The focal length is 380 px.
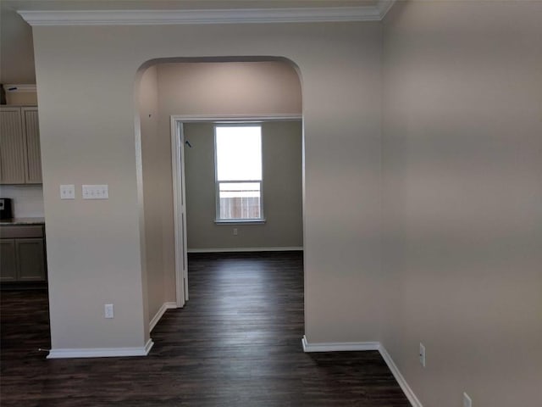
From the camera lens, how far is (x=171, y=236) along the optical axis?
4129 millimetres

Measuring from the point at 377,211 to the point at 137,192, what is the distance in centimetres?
190

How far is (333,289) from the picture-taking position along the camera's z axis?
303cm

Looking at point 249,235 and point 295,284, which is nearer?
point 295,284

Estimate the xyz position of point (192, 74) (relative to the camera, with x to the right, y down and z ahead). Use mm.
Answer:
(-822, -1355, 3961)

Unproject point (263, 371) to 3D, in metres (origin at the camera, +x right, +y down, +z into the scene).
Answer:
(-0.05, 1.24, 2.78)

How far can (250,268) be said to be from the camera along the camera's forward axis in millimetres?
5973

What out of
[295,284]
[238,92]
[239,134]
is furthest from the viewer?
[239,134]

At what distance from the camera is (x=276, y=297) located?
453 cm

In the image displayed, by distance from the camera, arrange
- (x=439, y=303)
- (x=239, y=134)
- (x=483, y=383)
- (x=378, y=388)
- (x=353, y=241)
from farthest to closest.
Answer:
(x=239, y=134)
(x=353, y=241)
(x=378, y=388)
(x=439, y=303)
(x=483, y=383)

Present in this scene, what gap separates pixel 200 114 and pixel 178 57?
3.59 feet

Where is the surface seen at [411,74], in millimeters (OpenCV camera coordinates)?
(861, -794, 2320)

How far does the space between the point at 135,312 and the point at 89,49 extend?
6.83ft

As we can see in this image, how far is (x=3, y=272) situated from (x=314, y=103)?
4.58m

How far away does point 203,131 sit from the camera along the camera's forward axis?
7.02 meters

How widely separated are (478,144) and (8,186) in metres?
5.87

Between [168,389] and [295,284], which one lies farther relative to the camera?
[295,284]

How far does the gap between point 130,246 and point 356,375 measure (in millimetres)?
1970

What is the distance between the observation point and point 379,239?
2.99 meters

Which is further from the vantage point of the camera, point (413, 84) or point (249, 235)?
point (249, 235)

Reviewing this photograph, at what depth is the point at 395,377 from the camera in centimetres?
264

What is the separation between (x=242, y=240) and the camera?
725 cm

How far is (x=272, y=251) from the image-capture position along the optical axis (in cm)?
720
